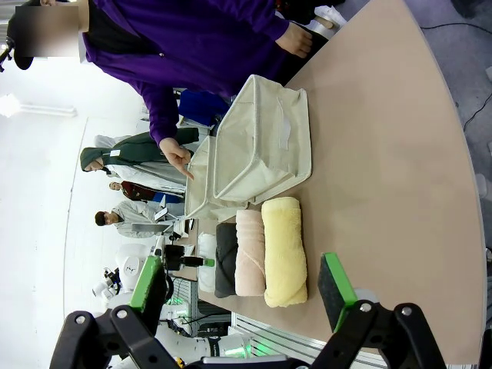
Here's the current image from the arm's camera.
**Judging by the image, how wide do you think the yellow towel near (286, 270) is in cm? Use a full sentence.**
To fit around the yellow towel near (286, 270), the fingers should spread 7.4 centimeters.

**Okay, the pale pink towel near (250, 260) versus the yellow towel near (286, 270): which one's closer to the camera? Use a full sentence.**
Between the pale pink towel near (250, 260) and the yellow towel near (286, 270), the one that comes first in depth is the yellow towel.

**Can u tell how long the yellow towel near (286, 270) is
(in cm) Use a full sentence.**
The physical length of the yellow towel near (286, 270) comes to roughly 21.0 centimeters.

**Could you work out the distance between the yellow towel near (286, 270) and the pale pink towel near (250, 260) in cm? Use a full sentence.**
As the crow flies, the yellow towel near (286, 270) to the pale pink towel near (250, 260) is 16.3 centimeters.

